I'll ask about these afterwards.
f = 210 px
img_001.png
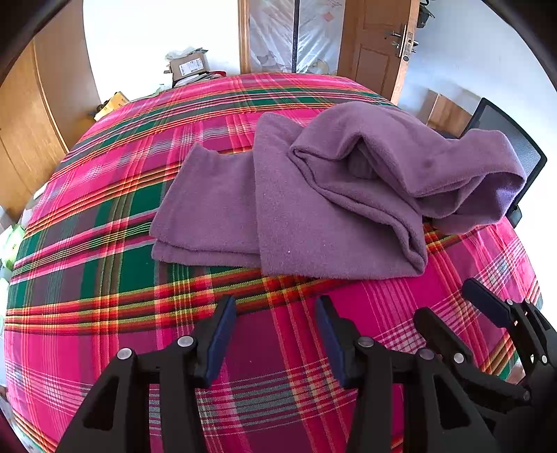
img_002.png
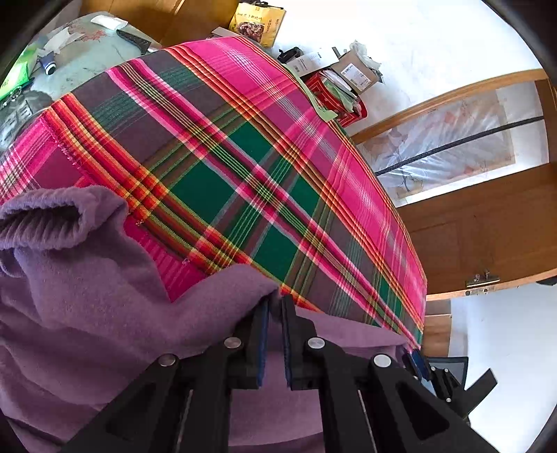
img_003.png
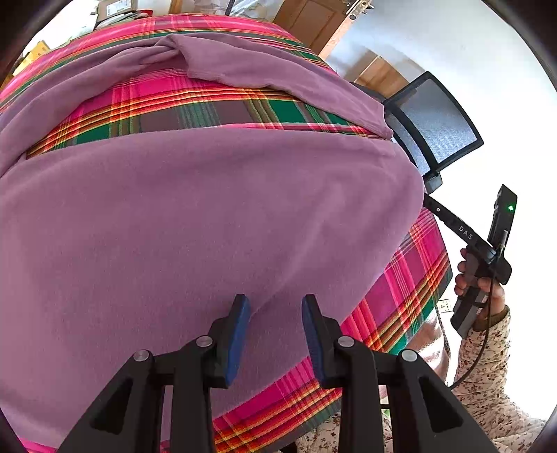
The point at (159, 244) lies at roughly 115 mm from the camera.
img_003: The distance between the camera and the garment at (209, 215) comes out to 133 mm.
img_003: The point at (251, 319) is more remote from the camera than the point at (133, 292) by 25 mm.
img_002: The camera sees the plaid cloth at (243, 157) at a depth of 176 mm.
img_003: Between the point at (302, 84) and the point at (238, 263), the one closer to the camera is the point at (238, 263).
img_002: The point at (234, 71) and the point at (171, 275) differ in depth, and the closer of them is the point at (171, 275).
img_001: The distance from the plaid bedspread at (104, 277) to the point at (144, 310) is 54 mm.
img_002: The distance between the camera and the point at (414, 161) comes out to 1240 mm.
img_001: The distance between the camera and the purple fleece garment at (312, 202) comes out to 141 mm.
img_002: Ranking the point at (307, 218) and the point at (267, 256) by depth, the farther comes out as the point at (307, 218).
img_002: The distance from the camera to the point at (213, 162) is 156 mm.
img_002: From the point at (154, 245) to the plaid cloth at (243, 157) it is 108 mm.
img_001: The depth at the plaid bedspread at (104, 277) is 131 mm.
